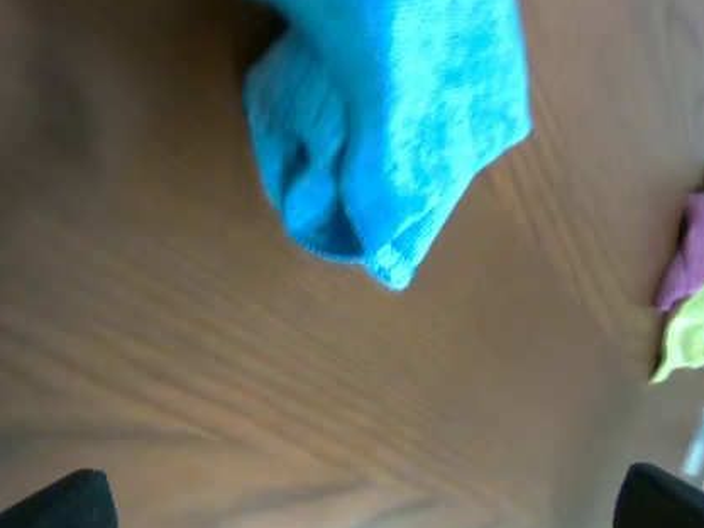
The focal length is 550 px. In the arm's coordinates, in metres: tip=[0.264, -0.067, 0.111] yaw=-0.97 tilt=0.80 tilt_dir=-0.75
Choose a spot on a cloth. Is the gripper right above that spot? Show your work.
Cloth: at (390, 85)
Where the gripper would land: (86, 323)
Error right in the image ≈ 0.084 m
Error up in the image ≈ 0.075 m
Image right, in the arm's axes = (cos(yaw), sin(yaw)) = (cos(-0.97), sin(-0.97)) = (0.565, -0.825)
Image up, in the arm's axes = (-sin(yaw), cos(yaw)) = (0.825, 0.565)
Move = error right × image right + error up × image up = 0.084 × (0.565, -0.825) + 0.075 × (0.825, 0.565) = (0.109, -0.027) m
Goal = tip + move = (0.264, -0.067) + (0.109, -0.027) = (0.373, -0.094) m
Length of the move = √(0.109² + (-0.027)²) = 0.112 m
Lined up (within 0.02 m)? 0.112 ≥ 0.02, so no
